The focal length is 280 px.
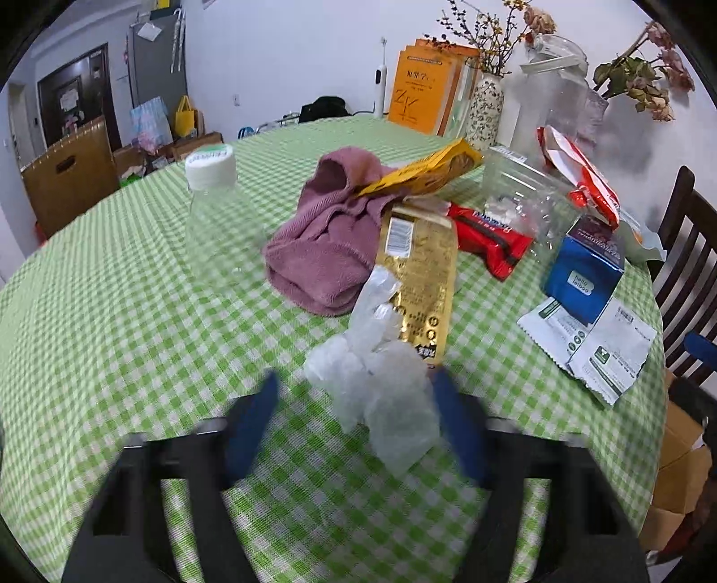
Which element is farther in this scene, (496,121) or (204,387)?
(496,121)

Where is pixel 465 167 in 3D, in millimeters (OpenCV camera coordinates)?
(108, -129, 230)

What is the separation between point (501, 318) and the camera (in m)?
0.187

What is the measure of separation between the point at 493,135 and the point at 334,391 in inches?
23.90

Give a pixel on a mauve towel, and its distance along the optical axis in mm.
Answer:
(332, 242), 161 mm

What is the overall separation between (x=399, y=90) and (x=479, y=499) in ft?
2.461

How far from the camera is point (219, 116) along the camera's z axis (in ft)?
4.863

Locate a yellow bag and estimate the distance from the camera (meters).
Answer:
(426, 173), 0.168 meters

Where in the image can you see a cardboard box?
(681,471)

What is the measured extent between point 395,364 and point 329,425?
5.0 centimetres

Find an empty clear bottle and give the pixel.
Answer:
(215, 215)

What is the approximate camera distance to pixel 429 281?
0.581 feet

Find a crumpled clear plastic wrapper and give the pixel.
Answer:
[377,372]

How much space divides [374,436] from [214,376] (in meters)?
0.099

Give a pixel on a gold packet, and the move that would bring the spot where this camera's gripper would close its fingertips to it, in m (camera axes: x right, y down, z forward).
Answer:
(419, 278), offset (0.042, -0.049, 0.046)

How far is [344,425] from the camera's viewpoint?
134 mm

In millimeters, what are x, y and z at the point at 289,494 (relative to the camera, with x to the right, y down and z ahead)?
(-32, 94, 107)

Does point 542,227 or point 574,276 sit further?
point 542,227

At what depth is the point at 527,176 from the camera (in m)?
0.215

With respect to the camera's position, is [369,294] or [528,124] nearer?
[369,294]

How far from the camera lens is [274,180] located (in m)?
0.314

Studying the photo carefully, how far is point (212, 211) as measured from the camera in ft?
0.474

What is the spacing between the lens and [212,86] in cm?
134.5
